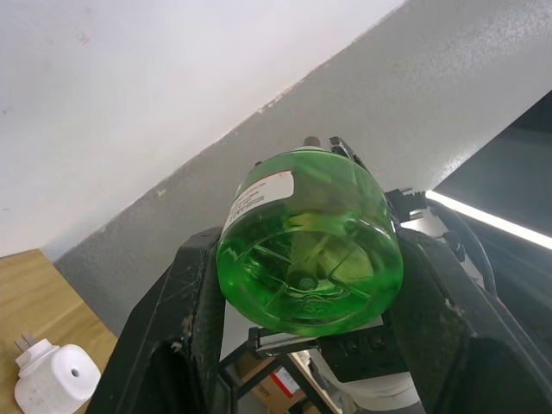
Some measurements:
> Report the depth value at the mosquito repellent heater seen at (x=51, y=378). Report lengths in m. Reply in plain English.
Measured from the camera, the mosquito repellent heater seen at (x=51, y=378) is 0.301m away.
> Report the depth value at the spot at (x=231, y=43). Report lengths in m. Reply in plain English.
Measured from the camera, the spot at (x=231, y=43) is 0.325m away.
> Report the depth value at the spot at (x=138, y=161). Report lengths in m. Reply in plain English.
Measured from the camera, the spot at (x=138, y=161) is 0.461m away.
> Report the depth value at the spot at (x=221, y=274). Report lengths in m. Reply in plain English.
Measured from the camera, the spot at (x=221, y=274) is 0.077m away.
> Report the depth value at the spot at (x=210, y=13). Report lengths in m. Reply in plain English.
Measured from the camera, the spot at (x=210, y=13) is 0.250m away.
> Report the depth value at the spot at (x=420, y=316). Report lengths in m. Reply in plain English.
Measured from the camera, the spot at (x=420, y=316) is 0.070m away.
